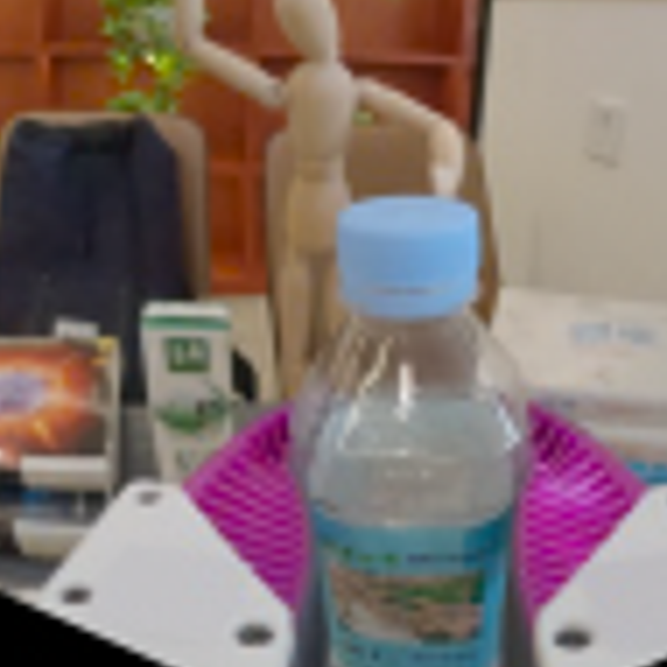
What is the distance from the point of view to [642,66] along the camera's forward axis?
721 mm

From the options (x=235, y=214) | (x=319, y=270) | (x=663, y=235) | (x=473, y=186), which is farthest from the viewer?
(x=235, y=214)

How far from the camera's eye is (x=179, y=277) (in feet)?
2.893

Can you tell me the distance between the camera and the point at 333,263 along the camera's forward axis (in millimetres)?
339

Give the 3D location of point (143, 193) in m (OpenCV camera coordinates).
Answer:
(-0.275, -0.187, 0.837)

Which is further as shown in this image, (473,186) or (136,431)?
(473,186)

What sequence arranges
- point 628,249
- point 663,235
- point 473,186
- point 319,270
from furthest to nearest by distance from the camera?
point 473,186
point 628,249
point 663,235
point 319,270

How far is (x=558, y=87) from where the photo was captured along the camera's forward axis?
3.029 feet

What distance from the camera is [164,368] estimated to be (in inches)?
14.06

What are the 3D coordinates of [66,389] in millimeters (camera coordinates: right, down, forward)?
(-190, 51, 411)

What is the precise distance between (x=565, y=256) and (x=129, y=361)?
0.706 meters

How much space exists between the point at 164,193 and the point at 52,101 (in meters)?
1.525

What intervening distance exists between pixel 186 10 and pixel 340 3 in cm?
205.8

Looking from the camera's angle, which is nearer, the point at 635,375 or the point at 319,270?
the point at 319,270

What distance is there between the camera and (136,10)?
1774mm

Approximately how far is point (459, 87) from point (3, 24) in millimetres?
1804

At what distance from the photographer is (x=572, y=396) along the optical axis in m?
0.389

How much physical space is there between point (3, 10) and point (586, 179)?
2.115 meters

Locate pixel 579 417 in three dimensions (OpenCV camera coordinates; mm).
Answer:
(162, 65, 394)

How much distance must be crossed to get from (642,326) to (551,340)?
89 mm

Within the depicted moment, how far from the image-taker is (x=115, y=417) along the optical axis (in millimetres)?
402

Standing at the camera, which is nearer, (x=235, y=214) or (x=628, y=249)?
(x=628, y=249)

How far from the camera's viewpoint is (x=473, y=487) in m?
0.102
